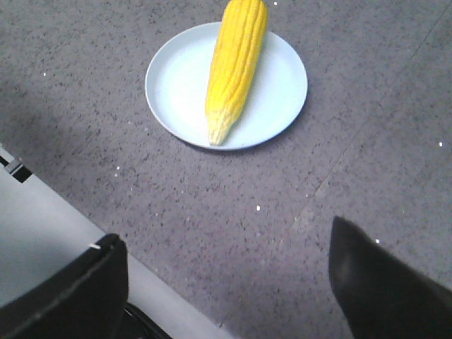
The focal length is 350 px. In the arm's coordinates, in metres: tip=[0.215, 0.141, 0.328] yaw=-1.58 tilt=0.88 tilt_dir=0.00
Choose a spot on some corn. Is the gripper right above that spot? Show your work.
Corn: at (244, 22)
Going straight down, the gripper lands at: (235, 322)
Gap right in the picture: about 0.018 m
Gap up in the picture: about 0.291 m
Picture right, in the arm's axes = (cos(yaw), sin(yaw)) = (cos(-1.58), sin(-1.58)) = (-0.009, -1.000)
Picture up, in the arm's axes = (-sin(yaw), cos(yaw)) = (1.000, -0.009)
Move = gap right * picture right + gap up * picture up = 0.018 * (-0.009, -1.000) + 0.291 * (1.000, -0.009) = (0.291, -0.021) m
Goal = tip + move = (0.215, 0.141) + (0.291, -0.021) = (0.506, 0.120) m
Distance to move = sqrt(0.291^2 + (-0.021)^2) = 0.292 m
Lined up (within 0.02 m)? 0.292 >= 0.02, so no
